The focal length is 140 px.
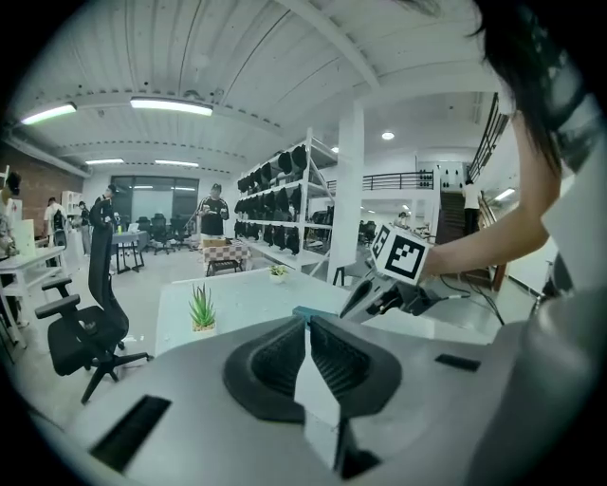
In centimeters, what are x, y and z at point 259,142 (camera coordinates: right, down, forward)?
(-106.6, -236.2, 285.6)

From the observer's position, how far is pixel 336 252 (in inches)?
64.23

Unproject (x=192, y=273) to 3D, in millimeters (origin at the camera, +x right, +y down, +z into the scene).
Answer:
(-2113, 563, 2244)

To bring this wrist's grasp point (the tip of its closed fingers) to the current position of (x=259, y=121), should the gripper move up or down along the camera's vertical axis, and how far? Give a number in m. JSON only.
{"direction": "up", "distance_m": 2.228}

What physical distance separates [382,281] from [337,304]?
29.7cm

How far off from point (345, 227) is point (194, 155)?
4.296m

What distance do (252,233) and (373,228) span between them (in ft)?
18.824

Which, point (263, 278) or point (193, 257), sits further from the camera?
point (193, 257)

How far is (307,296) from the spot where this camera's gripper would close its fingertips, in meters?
0.438

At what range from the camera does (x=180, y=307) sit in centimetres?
33.3

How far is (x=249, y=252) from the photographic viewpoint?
203.8cm

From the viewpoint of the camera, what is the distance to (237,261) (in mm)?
2110

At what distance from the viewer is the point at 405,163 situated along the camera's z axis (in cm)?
522.7

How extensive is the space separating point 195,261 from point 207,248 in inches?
75.89

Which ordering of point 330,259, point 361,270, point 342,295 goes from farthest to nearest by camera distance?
point 330,259 → point 361,270 → point 342,295

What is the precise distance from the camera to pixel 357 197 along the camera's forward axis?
1.533 m

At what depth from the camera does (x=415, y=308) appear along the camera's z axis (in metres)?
0.194

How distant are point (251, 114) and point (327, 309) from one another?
304.8cm

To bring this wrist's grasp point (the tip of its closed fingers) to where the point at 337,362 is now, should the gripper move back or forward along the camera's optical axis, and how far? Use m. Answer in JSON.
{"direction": "back", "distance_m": 0.041}

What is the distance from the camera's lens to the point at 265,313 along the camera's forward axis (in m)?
0.390

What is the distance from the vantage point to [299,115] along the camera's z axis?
6.506ft

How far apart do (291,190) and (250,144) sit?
2608mm

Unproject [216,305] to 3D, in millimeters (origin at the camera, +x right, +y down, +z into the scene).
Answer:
(-278, 194, 390)

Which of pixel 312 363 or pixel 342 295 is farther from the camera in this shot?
pixel 342 295

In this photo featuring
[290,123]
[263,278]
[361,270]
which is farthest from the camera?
[290,123]

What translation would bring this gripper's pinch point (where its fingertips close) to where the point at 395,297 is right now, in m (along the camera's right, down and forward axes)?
(0.144, 0.038, 0.101)

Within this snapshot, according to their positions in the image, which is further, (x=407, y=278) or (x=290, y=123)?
(x=290, y=123)
